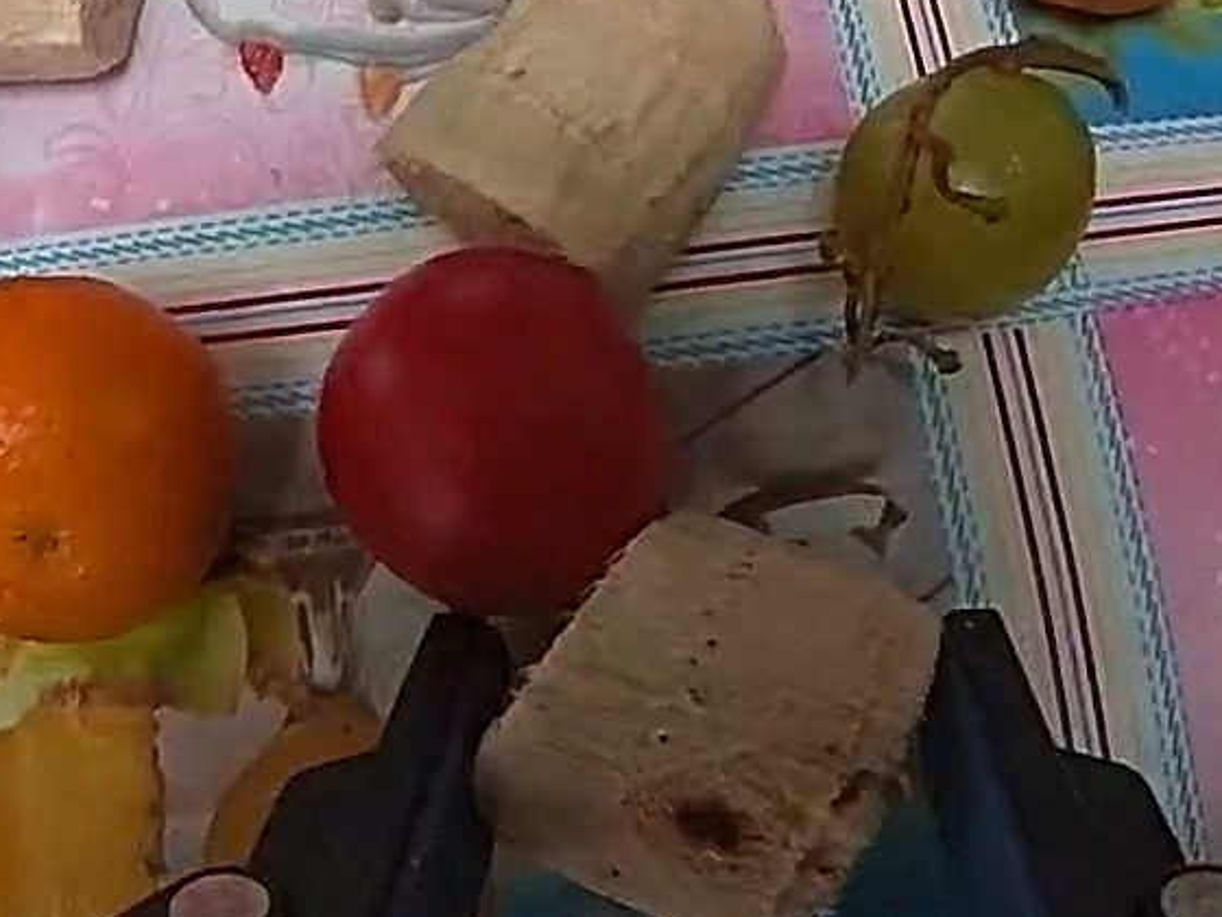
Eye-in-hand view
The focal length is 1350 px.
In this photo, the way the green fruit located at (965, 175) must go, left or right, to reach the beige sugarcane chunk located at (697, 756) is left.
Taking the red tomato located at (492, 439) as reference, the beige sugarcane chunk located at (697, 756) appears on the right side in the photo.
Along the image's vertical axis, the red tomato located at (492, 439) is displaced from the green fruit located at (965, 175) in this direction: down.
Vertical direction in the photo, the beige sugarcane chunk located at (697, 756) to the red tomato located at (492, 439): up.
